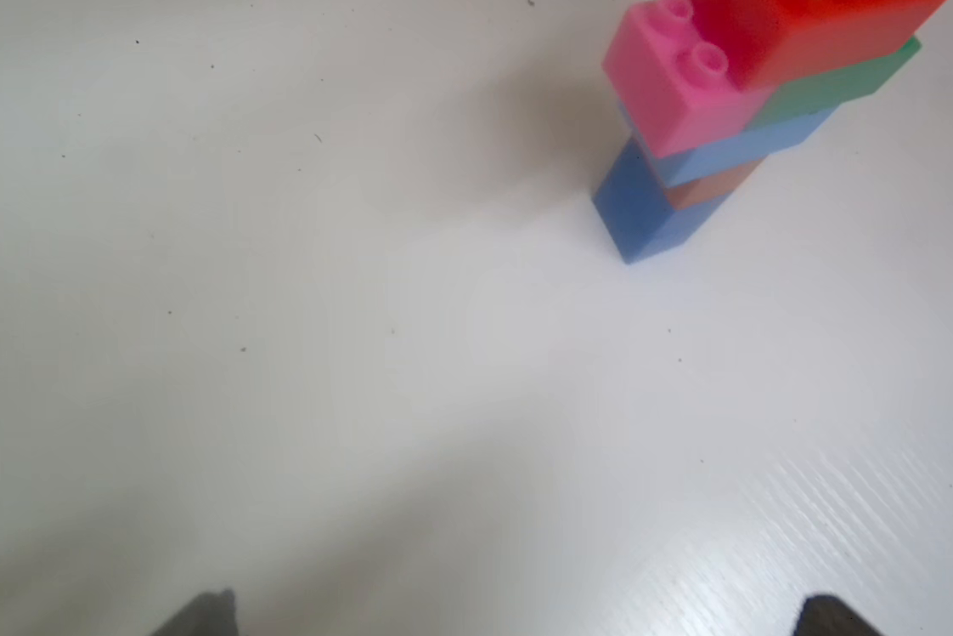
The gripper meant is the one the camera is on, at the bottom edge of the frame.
Query: Self-check: in my camera frame, up or down to aim at the short blue brick at (648, 227)?
Result: I'd say up.
Query: what depth is the pink block at (687, 106) at
In m, please. Roughly is fine.
Result: Close to 0.15 m.
Query: do i go right to grab the short blue brick at (648, 227)? Yes or no?
Result: yes
Query: If the gripper were to line up with the pink block at (687, 106), would it shift left or right?
Result: For the pink block at (687, 106), it's right.
Query: How far ahead of the fingertips is the short blue brick at (648, 227), measured along the gripper's pointing direction? In m, please. Roughly is fine.
Result: 0.13 m ahead.
